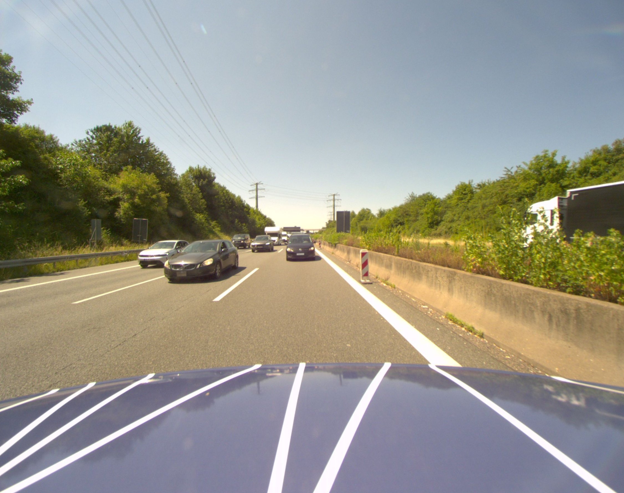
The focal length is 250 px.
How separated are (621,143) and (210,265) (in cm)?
5026

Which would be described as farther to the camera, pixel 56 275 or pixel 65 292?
pixel 56 275

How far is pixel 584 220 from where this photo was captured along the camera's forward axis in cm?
1337

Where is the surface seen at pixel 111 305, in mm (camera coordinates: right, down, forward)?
(-5144, 1508, 6316)

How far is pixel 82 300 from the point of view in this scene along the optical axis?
6.82 m

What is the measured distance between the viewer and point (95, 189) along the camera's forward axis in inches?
951

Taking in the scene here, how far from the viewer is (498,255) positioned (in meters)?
3.55

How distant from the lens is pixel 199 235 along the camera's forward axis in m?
40.7

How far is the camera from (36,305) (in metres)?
6.41

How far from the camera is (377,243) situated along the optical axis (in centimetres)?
1072

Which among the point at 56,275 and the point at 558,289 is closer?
the point at 558,289

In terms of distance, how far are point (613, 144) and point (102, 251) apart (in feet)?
190

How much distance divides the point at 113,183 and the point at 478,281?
33.4 m

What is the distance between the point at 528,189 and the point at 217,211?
57073 mm

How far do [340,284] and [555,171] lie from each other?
115 feet

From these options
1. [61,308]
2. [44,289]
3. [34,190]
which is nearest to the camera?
[61,308]

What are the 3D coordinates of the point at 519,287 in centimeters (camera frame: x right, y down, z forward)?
(266, 53, 338)

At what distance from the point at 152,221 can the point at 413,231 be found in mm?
49329

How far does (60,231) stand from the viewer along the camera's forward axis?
17.8m

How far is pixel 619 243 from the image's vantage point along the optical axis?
39.0ft

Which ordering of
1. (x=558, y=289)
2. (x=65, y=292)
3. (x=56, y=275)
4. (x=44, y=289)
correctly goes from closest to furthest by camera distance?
(x=558, y=289)
(x=65, y=292)
(x=44, y=289)
(x=56, y=275)

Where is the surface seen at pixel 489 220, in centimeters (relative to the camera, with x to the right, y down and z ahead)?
(2378, -354, 3477)

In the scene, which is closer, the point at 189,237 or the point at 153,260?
the point at 153,260
